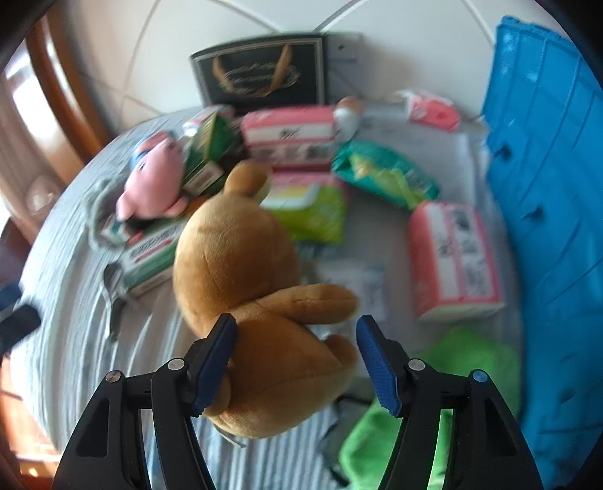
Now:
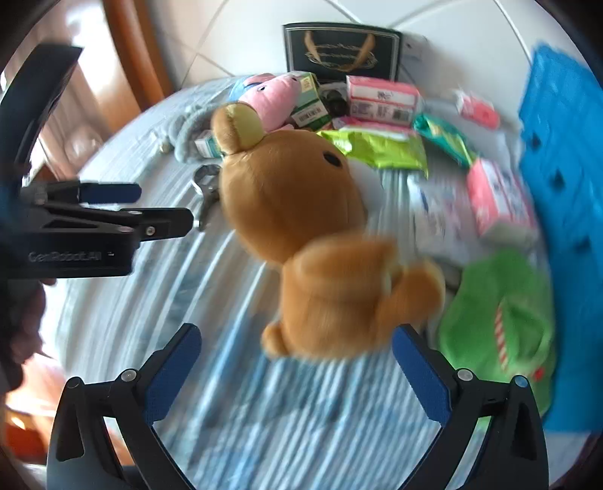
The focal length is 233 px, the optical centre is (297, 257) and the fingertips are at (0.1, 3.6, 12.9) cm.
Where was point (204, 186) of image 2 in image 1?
[111, 289]
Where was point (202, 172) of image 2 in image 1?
[110, 271]
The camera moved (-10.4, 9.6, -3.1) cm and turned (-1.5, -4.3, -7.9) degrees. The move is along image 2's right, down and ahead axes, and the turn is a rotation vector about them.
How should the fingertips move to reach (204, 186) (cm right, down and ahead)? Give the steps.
In image 1: (111, 289)
Lens distortion: too large to triangulate
Estimated depth ≈ 27.0 cm
Right of the camera ≈ -11.9 cm
Down from the camera ≈ -9.1 cm
Offset = (right, down, depth) - fingertips = (-11.9, -9.1, 27.0) - (0.1, 3.6, 12.9) = (-12.0, -12.7, 14.1) cm
If I closed now, would that point be between the fingertips? no
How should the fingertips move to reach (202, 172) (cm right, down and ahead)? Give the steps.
In image 1: (110, 271)
Lens distortion: too large to triangulate
Estimated depth ≈ 29.5 cm
Right of the camera ≈ -13.4 cm
Down from the camera ≈ -11.9 cm
Offset = (right, down, depth) - fingertips = (-13.4, -11.9, 29.5) - (0.1, 3.6, 12.9) = (-13.5, -15.5, 16.6) cm
If I closed now, would that point be between the fingertips? no
